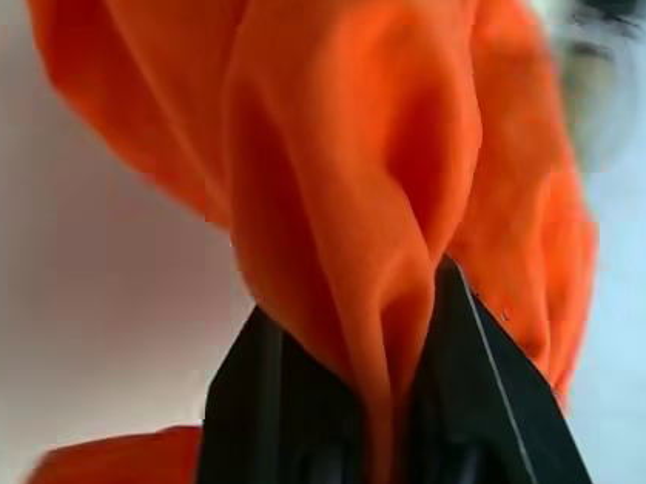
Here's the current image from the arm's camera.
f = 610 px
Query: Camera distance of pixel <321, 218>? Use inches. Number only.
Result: 2.4
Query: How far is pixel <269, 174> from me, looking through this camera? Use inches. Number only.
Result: 2.4
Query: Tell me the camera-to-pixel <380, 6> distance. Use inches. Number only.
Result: 2.6
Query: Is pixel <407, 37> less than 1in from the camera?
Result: no
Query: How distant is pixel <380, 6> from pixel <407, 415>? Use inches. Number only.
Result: 1.7
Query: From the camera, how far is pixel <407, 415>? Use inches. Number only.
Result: 2.6
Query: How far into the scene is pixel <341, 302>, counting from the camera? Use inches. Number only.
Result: 2.4
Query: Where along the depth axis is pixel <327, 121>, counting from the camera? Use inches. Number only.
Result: 2.4
